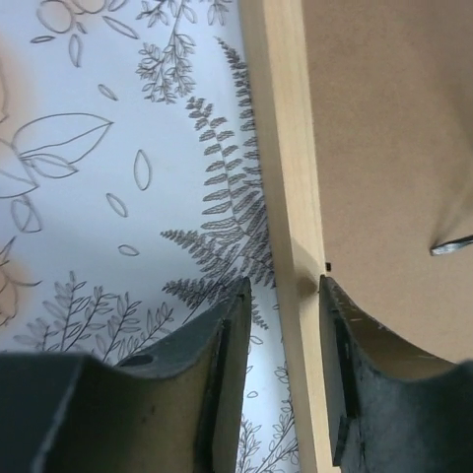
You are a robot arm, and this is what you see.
### Range to the light wooden strip seen at [273, 27]?
4.9 inches.

### Exercise: find the lateral displacement from the fingertips to the light wooden strip seen at [273, 27].
0.1 inches left.

